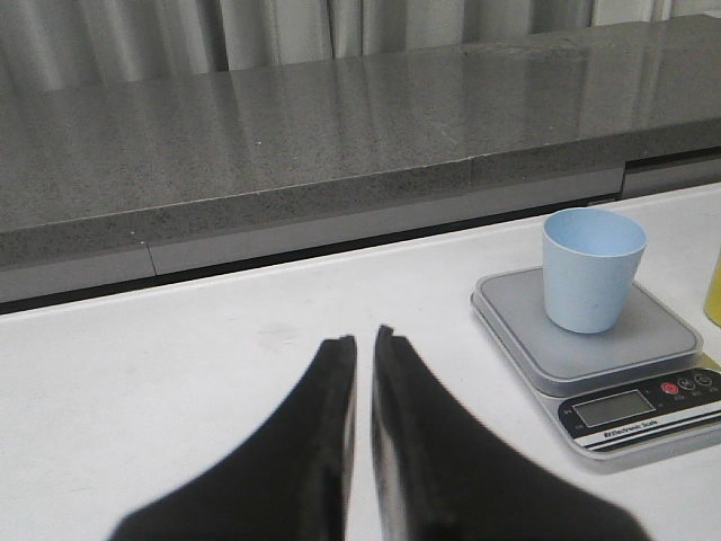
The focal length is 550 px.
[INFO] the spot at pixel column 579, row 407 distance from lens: 41.0 cm
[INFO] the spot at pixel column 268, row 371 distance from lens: 49.3 cm
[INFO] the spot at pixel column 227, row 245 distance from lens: 62.4 cm
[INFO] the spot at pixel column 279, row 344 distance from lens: 52.3 cm
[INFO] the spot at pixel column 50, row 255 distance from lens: 58.1 cm
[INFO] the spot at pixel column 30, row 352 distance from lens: 53.8 cm
